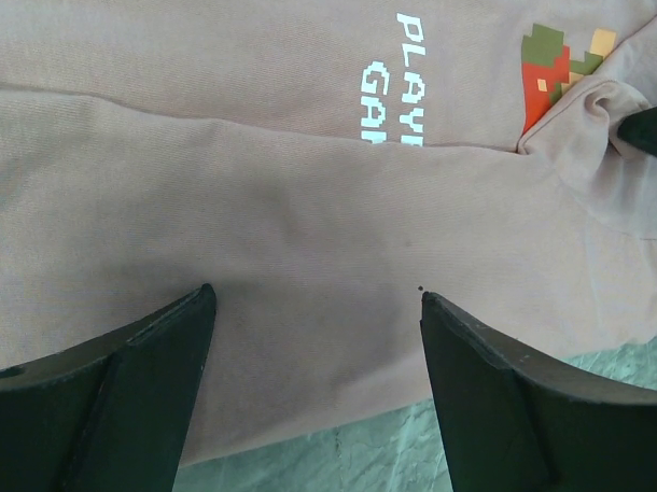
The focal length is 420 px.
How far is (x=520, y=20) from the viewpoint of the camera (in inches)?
8.70

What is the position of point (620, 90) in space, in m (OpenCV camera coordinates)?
(0.167, -0.088, 0.237)

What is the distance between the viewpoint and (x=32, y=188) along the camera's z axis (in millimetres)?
127

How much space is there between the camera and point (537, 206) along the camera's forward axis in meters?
0.238

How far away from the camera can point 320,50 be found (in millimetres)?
168

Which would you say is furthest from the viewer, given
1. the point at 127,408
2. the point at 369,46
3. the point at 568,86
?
the point at 568,86

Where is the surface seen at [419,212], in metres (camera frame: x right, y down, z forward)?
(0.043, -0.016, 0.197)

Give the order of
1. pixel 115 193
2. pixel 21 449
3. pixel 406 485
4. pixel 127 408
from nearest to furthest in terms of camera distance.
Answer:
pixel 21 449
pixel 127 408
pixel 115 193
pixel 406 485

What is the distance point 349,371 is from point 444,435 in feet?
0.235

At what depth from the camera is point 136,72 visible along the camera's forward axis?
0.451ft

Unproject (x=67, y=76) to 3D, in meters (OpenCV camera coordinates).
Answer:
(-0.080, -0.052, 0.129)

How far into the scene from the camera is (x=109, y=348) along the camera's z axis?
0.299 ft

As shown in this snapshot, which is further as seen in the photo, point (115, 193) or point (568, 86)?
point (568, 86)

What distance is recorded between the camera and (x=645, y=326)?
30.2 centimetres

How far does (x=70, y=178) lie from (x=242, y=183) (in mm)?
55

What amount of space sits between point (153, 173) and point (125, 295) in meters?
0.042

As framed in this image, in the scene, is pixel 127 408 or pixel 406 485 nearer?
pixel 127 408

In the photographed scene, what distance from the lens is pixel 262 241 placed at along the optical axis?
0.162 m

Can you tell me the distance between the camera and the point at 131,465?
9.2 centimetres

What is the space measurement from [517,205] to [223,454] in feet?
0.623

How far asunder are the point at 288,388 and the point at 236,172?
8.8 centimetres

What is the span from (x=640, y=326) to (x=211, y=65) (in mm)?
332
